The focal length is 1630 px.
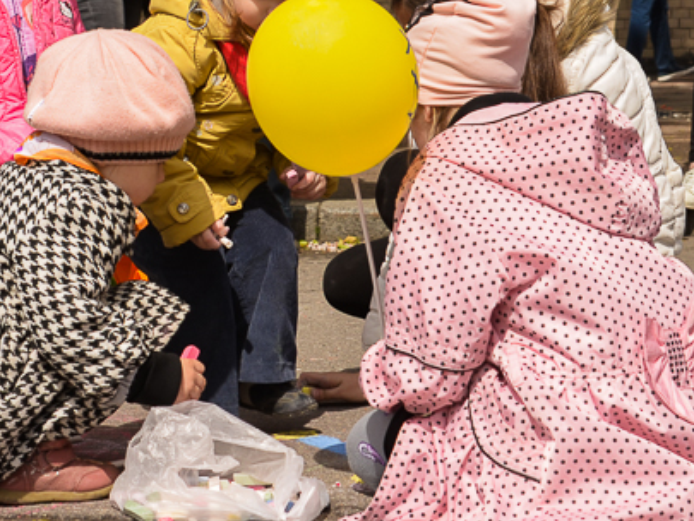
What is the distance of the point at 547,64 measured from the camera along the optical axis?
3.28 meters

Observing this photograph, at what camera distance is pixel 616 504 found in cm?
287

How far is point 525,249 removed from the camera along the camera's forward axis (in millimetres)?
2904

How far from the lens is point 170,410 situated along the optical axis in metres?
3.28

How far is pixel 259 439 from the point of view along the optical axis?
10.9 feet

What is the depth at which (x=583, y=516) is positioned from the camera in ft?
9.38

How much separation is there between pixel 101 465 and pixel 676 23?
11485 millimetres

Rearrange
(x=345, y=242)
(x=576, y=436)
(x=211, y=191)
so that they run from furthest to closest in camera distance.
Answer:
(x=345, y=242) > (x=211, y=191) > (x=576, y=436)

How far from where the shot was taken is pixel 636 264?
301 cm

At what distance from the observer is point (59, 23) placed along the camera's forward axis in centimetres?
420

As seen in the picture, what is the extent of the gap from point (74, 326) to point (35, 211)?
0.23 meters

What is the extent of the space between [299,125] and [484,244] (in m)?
0.46

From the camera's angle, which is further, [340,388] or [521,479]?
[340,388]

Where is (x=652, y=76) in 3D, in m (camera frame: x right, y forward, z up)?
(2.54, 13.77, 1.54)

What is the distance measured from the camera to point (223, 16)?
3.72 metres

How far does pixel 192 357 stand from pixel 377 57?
0.72 metres

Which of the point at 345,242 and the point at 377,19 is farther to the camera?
the point at 345,242

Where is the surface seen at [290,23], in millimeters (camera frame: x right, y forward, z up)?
(-110, 3156, 463)

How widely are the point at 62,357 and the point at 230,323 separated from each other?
0.78m

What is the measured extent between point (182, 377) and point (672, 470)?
37.0 inches

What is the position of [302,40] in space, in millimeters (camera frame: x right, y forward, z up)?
(-85, 3100, 421)

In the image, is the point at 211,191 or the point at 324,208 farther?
the point at 324,208

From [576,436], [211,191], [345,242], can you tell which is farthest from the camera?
[345,242]
